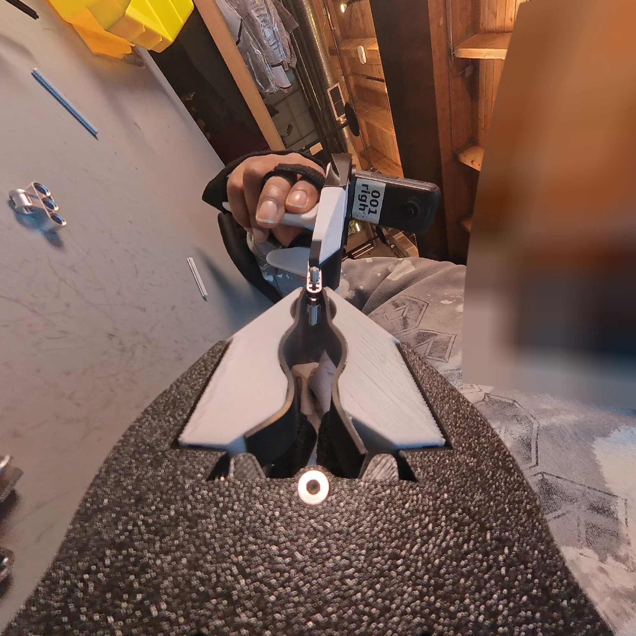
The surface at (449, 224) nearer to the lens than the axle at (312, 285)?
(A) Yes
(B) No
B
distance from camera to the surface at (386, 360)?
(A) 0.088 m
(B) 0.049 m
A
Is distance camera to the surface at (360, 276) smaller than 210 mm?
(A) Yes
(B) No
B
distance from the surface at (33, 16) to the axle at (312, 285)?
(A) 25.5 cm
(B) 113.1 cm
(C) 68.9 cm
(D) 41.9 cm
A
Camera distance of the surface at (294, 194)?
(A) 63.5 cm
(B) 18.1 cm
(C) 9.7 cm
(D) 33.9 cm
B
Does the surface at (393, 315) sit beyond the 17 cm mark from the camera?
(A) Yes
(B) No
A
